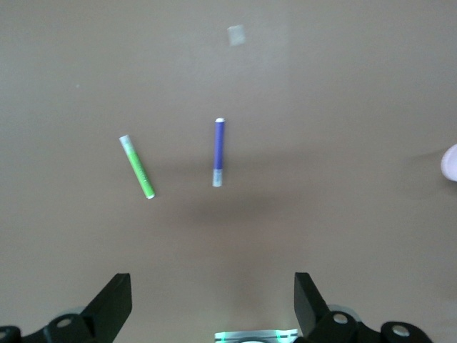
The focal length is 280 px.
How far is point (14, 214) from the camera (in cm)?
57.1
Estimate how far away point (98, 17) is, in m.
0.462
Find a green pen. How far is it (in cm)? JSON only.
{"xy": [126, 142], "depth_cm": 51.9}
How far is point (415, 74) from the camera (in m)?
0.490
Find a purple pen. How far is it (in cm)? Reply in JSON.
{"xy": [219, 124], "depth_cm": 51.4}
